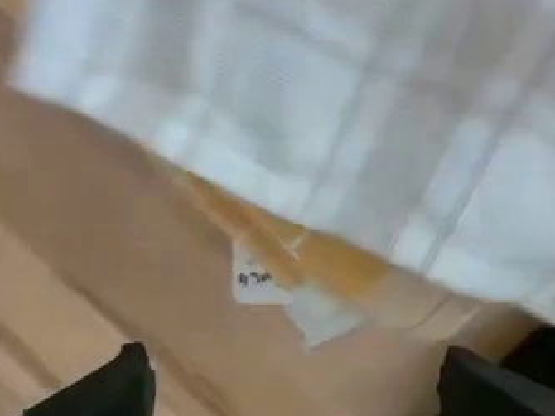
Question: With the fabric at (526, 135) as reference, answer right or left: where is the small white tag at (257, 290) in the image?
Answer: Left

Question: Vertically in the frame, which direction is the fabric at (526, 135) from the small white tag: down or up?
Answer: Up

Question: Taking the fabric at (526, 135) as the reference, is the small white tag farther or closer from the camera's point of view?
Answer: Farther

